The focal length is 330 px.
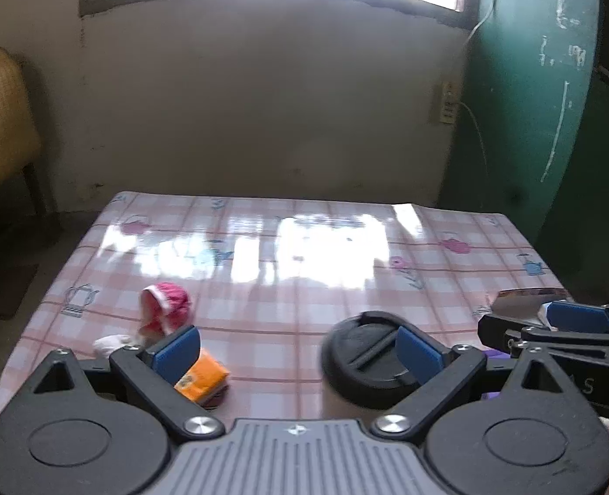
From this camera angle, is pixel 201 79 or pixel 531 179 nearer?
pixel 531 179

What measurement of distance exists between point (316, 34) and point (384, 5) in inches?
10.38

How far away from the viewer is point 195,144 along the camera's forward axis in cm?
105.3

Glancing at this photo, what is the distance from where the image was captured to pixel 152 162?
1060 millimetres

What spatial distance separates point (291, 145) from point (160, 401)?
1.117m

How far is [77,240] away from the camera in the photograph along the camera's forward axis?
3.525ft

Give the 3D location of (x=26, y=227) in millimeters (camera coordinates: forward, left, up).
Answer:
(1058, 1235, 100)

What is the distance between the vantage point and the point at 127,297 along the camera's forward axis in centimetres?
38.2

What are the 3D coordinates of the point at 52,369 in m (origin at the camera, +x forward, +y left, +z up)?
(0.070, 0.075, -0.036)

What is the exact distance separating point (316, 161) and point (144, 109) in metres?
0.646

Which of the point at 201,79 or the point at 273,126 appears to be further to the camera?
the point at 273,126

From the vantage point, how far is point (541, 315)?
386 millimetres

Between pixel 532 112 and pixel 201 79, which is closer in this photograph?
pixel 532 112

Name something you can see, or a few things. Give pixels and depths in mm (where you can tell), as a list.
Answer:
- orange packet (204, 378): 286 mm
- green door (531, 86): 679 mm
- worktop (300, 261): 475 mm
- small white wad (112, 344)
- round black lid-like disc (366, 359): 214 mm

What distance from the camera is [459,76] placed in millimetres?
1005

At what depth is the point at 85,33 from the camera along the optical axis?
727 millimetres

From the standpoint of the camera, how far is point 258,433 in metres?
0.057

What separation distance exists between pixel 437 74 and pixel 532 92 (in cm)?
40.5
